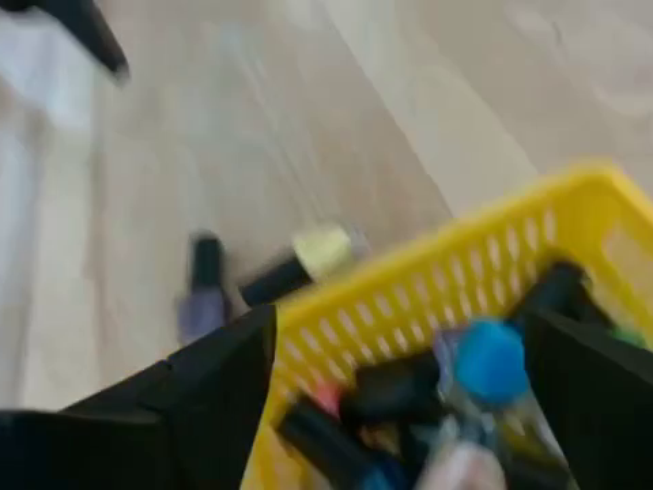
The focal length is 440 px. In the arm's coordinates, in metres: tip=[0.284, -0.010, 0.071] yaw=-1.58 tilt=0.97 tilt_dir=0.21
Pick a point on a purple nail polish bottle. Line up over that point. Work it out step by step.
Purple nail polish bottle: pixel (204, 308)
Where the gripper would land: (424, 371)
Error right in the image: about -0.099 m
Error up in the image: about 0.041 m
Image right, in the arm's axes = (cos(yaw), sin(yaw)) = (cos(-1.58), sin(-1.58)) = (-0.009, -1.000)
Image up, in the arm's axes = (-sin(yaw), cos(yaw)) = (1.000, -0.009)
Move = error right * image right + error up * image up = -0.099 * (-0.009, -1.000) + 0.041 * (1.000, -0.009) = (0.042, 0.099) m
Goal = tip + move = (0.284, -0.010) + (0.042, 0.099) = (0.326, 0.089) m
Length of the move = sqrt(0.042^2 + 0.099^2) = 0.108 m
Lined up already (within 0.02 m)? 0.108 >= 0.02, so no
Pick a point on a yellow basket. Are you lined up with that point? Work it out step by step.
Yellow basket: pixel (585, 218)
Where the gripper would land: (424, 371)
Error right in the image: about 0.059 m
Error up in the image: about 0.044 m
Image right, in the arm's axes = (cos(yaw), sin(yaw)) = (cos(-1.58), sin(-1.58)) = (-0.009, -1.000)
Image up, in the arm's axes = (-sin(yaw), cos(yaw)) = (1.000, -0.009)
Move = error right * image right + error up * image up = 0.059 * (-0.009, -1.000) + 0.044 * (1.000, -0.009) = (0.043, -0.059) m
Goal = tip + move = (0.284, -0.010) + (0.043, -0.059) = (0.327, -0.069) m
Length of the move = sqrt(0.043^2 + (-0.059)^2) = 0.073 m
Lined up (within 0.02 m)? 0.073 >= 0.02, so no
